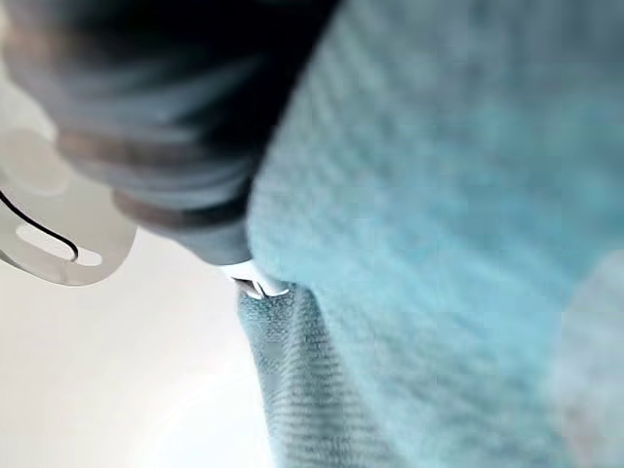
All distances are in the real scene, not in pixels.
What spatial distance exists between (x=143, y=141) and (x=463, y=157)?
6.0cm

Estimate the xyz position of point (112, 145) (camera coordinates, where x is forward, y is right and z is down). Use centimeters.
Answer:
(6.5, -3.9, -2.2)

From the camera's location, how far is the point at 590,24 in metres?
0.030

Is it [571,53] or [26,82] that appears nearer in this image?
[571,53]

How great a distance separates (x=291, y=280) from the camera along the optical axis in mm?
81

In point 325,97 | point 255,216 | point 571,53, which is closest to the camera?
point 571,53

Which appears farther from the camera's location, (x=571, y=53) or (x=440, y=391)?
(x=440, y=391)

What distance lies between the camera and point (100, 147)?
0.065m

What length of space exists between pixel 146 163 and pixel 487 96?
0.206ft

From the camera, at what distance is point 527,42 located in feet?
0.104

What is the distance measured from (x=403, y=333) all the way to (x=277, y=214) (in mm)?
37

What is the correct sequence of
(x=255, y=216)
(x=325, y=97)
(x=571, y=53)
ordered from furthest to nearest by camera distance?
(x=255, y=216) → (x=325, y=97) → (x=571, y=53)

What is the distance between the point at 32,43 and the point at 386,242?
6.5 centimetres

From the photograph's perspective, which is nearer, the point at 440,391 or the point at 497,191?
the point at 497,191

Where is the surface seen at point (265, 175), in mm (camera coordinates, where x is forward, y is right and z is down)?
(69, -7, -16)

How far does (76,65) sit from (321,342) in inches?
3.17

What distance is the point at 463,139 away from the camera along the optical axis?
3.7 cm

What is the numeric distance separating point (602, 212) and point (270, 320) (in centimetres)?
9.4

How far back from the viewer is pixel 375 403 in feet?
0.228

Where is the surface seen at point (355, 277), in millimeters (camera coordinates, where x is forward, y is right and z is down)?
(62, 12, 6)

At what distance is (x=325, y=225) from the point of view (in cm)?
6.2

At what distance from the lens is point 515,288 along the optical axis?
4.1cm

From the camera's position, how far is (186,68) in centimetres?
5.1
